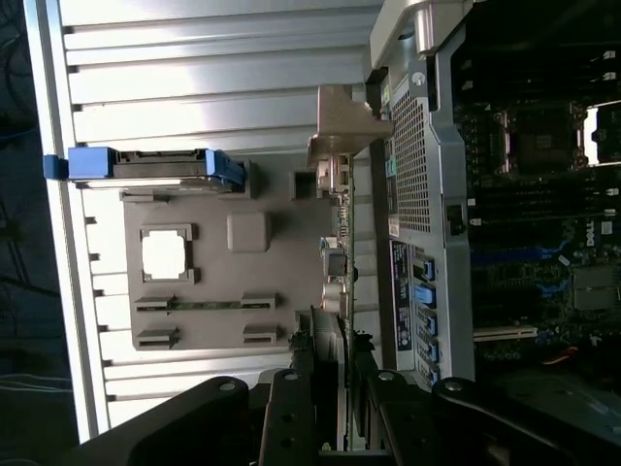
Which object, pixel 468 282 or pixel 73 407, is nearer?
pixel 468 282

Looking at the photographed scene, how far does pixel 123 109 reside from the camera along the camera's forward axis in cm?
40.5

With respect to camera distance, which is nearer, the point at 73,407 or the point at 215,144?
the point at 215,144

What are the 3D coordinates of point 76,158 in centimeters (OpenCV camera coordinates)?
(-15.3, -5.2, 24.8)

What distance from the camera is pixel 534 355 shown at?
0.40 meters

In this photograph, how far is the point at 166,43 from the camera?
40.0 centimetres

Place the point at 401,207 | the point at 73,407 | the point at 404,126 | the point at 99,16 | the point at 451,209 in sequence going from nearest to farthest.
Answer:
the point at 451,209 < the point at 404,126 < the point at 401,207 < the point at 99,16 < the point at 73,407

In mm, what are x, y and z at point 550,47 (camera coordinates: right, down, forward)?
(245, -194, 383)

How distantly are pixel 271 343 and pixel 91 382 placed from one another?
0.707 feet

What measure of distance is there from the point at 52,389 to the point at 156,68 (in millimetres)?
1316

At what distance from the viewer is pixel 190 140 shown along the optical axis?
0.41 meters

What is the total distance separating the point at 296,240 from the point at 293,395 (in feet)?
1.04

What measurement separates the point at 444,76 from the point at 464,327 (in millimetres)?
169

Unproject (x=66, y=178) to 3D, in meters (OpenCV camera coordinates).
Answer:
(-0.163, -0.040, 0.254)

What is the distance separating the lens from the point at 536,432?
3.13 inches

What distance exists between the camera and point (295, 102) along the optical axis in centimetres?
40.5

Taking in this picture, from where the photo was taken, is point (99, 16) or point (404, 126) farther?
point (99, 16)

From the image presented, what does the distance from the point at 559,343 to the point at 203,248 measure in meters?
0.40

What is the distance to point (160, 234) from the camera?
1.284 feet

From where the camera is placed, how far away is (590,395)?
0.34m

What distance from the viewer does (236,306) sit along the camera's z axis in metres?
0.39

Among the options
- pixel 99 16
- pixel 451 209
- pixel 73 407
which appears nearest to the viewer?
pixel 451 209

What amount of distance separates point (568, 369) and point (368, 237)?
9.23 inches
